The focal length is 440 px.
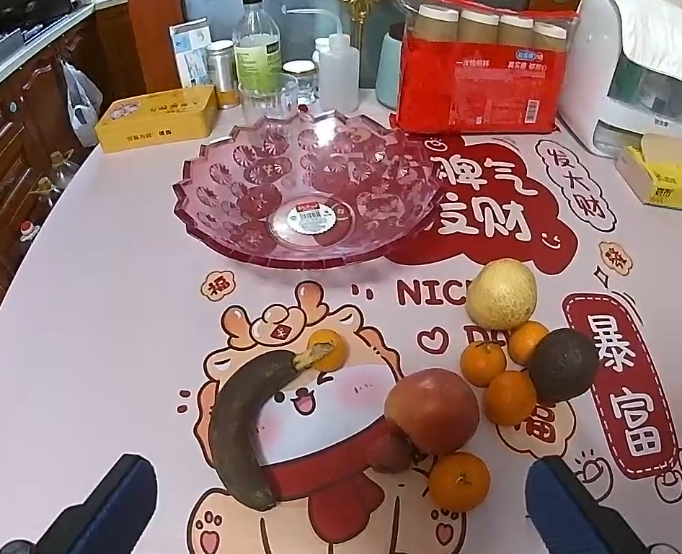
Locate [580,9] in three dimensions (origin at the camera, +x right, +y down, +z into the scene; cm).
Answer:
(39.1, -46.0, 55.9)

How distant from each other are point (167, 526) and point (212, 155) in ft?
1.266

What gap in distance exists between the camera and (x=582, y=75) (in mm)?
593

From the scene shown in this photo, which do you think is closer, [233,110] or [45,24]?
[233,110]

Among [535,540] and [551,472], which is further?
[535,540]

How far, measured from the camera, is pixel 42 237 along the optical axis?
19.30 inches

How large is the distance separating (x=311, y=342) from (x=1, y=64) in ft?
5.325

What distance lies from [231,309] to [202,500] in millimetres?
181

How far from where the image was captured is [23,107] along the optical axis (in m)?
1.239

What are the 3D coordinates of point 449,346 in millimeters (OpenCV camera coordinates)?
(98, 61, 388)

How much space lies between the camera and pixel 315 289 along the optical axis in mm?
429

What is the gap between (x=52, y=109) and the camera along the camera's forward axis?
143.3cm

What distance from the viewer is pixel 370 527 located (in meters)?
0.281

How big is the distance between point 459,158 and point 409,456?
1.430 feet

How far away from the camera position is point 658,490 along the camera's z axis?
287 millimetres

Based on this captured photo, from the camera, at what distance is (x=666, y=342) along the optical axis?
0.395m

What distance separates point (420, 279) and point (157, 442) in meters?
0.290

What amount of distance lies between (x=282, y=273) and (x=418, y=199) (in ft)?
0.512

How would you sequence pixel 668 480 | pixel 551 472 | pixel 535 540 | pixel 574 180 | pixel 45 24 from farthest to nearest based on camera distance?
pixel 45 24 > pixel 574 180 > pixel 668 480 > pixel 535 540 > pixel 551 472

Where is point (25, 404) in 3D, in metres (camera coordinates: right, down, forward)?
(-0.303, 0.112, 0.333)

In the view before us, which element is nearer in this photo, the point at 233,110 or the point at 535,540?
the point at 535,540

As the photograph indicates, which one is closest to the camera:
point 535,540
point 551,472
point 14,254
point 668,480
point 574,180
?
point 551,472

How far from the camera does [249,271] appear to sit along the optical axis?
1.452 ft
